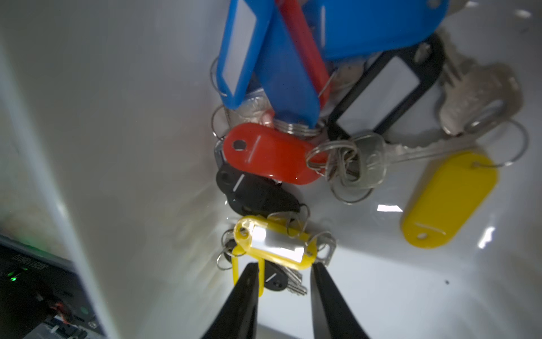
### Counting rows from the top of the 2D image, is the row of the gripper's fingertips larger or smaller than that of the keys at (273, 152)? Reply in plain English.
The row number is larger for the gripper's fingertips.

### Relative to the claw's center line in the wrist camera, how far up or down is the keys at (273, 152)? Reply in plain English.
In the eye-in-hand camera, the up/down gap between the gripper's aim and the keys at (273, 152) is 0.057 m up.

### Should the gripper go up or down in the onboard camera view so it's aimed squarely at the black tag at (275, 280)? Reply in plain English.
For the fingers to point right at the black tag at (275, 280), the wrist-cam view says move down.

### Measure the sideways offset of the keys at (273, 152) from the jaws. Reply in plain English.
Compared with the fingertips, the keys at (273, 152) sits off to the side by 0.002 m to the left.

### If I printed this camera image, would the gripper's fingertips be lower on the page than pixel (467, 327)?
No.

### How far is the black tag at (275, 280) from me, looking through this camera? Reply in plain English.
The z-distance from the camera to the black tag at (275, 280) is 0.124 m.

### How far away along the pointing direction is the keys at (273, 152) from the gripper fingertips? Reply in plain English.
Looking down the gripper's axis, the fingertips are behind the keys at (273, 152) by 0.010 m.

